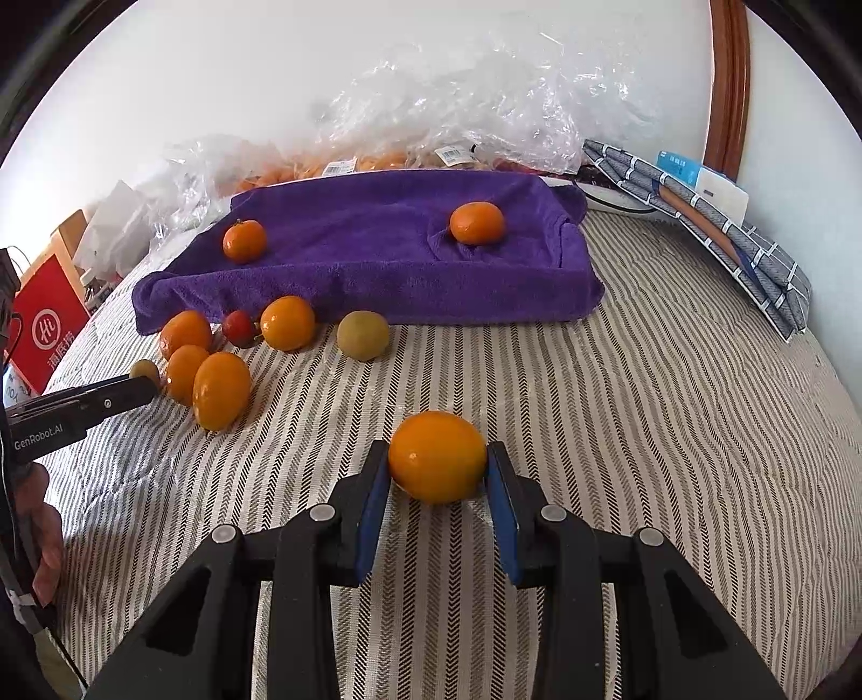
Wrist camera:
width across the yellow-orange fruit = 3.3 centimetres
